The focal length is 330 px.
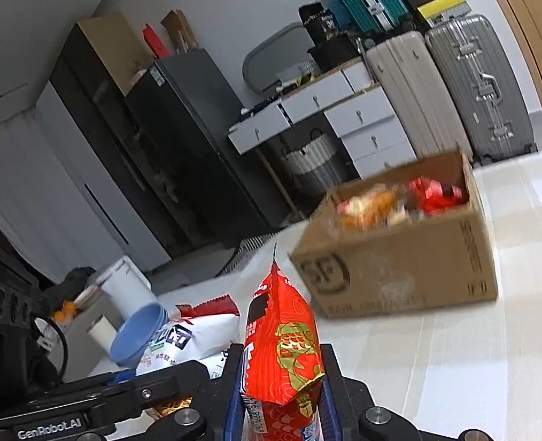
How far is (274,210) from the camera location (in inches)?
88.66

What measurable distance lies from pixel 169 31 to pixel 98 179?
158.4 centimetres

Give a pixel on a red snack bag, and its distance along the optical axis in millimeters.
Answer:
(283, 358), 98 millimeters

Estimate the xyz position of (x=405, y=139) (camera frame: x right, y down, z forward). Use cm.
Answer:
(67.5, -43.0, 154.8)

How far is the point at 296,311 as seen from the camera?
11.7 cm

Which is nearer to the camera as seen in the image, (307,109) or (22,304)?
(22,304)

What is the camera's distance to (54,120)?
2.764 metres

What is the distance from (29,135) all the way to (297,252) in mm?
3772

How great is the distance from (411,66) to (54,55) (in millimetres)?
2882

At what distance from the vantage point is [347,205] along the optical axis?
342mm

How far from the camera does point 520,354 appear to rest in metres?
0.177

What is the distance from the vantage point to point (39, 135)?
287.9 centimetres

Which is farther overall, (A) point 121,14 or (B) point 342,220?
(A) point 121,14

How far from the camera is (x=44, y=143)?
9.572 feet

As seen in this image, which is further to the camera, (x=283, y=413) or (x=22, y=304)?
(x=22, y=304)

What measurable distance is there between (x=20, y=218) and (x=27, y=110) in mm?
1215

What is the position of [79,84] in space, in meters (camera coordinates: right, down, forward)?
(-1.665, -1.267, 2.371)

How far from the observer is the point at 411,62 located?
4.333 ft
